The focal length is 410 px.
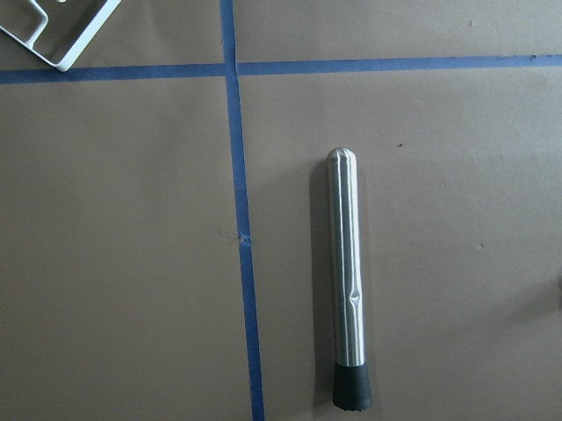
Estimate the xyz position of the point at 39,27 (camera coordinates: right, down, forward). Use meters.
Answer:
(-0.177, -0.136, 0.297)

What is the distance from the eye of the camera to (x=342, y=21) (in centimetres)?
33.1

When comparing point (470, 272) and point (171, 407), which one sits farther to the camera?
point (470, 272)

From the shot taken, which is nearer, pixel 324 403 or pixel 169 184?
pixel 169 184

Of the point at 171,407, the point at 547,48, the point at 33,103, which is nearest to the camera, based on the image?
the point at 33,103

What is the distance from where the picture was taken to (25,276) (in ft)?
1.007

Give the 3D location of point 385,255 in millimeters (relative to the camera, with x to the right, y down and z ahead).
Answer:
(89, 37, 348)

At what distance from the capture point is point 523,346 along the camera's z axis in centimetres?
37.1

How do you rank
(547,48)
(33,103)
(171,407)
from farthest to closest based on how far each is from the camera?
(547,48), (171,407), (33,103)

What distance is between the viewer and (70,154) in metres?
0.307

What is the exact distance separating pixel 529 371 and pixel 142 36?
17.30 inches

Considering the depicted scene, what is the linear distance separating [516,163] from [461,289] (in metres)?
0.122

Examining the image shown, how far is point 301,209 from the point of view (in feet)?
1.101

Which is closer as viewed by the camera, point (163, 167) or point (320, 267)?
point (163, 167)

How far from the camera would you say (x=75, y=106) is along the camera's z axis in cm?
30.6

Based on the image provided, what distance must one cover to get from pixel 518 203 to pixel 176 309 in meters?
0.308

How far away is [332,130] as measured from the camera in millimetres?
335

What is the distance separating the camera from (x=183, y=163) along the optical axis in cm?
32.0

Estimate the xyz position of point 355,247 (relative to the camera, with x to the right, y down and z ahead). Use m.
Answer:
(0.059, 0.028, 0.327)

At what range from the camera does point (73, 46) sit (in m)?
0.296

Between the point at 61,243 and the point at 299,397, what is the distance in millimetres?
228

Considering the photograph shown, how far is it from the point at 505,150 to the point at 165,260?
0.998ft

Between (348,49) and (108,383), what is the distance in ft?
1.079
